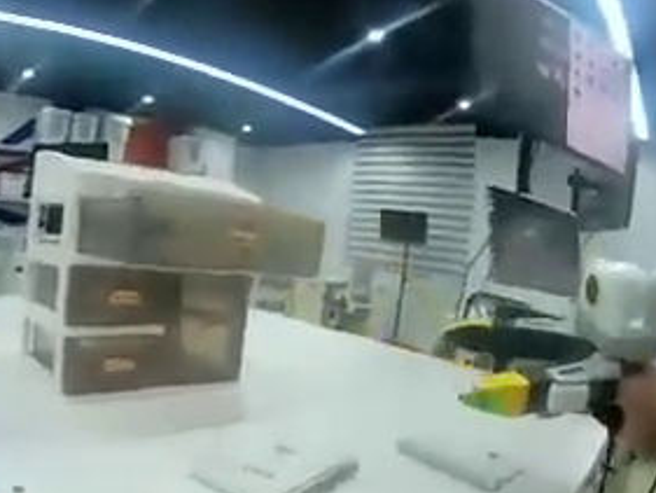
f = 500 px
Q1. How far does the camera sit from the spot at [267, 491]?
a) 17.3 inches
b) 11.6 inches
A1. b)

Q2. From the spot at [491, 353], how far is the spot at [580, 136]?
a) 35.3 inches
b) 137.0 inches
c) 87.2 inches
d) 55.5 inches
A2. a)

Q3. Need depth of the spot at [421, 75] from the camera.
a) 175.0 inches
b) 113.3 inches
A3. a)

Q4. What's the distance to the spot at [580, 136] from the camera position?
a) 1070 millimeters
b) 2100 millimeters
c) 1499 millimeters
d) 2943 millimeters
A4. a)

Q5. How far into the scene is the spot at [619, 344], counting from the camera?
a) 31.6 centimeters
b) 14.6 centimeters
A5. a)

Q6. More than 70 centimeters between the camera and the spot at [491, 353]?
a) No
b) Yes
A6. a)

